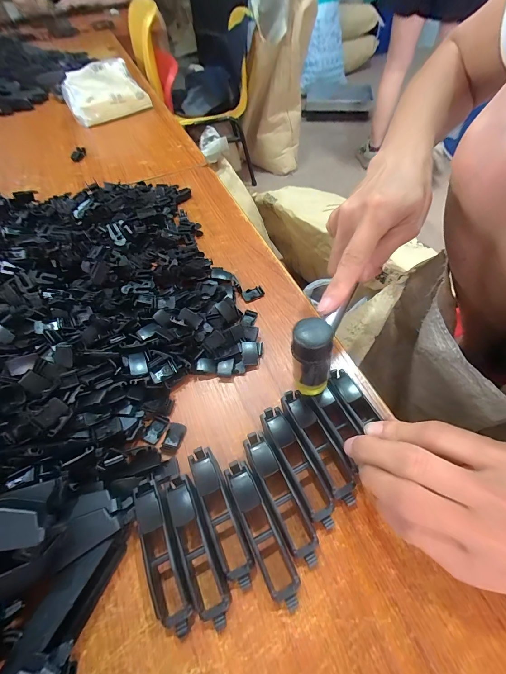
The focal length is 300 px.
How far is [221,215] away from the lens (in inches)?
14.57

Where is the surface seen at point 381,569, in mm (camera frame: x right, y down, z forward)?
(71, 129, 169)

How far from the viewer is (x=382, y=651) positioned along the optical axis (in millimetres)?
149

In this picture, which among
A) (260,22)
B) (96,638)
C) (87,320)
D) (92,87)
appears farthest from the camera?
(260,22)

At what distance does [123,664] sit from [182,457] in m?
0.100

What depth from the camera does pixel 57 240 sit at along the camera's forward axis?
28.8 centimetres

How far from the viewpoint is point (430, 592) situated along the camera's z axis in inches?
6.36

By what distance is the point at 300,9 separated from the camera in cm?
125.2

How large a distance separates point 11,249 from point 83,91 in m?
0.474

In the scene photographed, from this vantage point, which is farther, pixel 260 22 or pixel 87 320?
pixel 260 22

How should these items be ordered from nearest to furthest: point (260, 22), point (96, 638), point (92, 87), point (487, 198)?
point (96, 638)
point (487, 198)
point (92, 87)
point (260, 22)

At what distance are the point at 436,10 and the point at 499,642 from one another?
1675 mm

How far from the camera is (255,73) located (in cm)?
136.7

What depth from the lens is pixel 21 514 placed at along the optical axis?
151mm

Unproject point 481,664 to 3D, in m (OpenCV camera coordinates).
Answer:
(0.109, 0.156, 0.145)

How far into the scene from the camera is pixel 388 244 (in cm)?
21.6

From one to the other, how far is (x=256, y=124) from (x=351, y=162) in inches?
24.15

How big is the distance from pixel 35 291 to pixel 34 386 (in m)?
0.096

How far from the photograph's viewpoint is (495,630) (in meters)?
0.151

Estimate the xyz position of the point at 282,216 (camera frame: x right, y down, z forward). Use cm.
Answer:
(8.5, -35.0, 88.4)

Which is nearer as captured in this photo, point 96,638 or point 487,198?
point 96,638

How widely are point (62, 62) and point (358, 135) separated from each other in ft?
5.039
